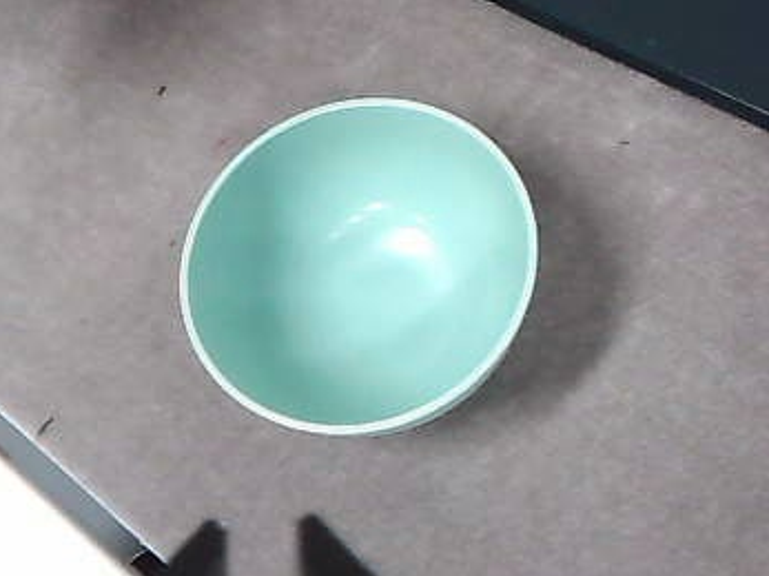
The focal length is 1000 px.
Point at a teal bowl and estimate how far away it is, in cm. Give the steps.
Position in the image: (360, 258)
Opposite edges: (357, 100), (357, 433)
Apparent size = 433 - 100 = 333 px
Real size ≈ 11.8 cm
Depth = focal length × real size / apparent size = 1000 × 11.8 / 333 = 35.4 cm
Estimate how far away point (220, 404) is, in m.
0.385
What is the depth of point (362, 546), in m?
0.348
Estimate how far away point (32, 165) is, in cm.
45.4
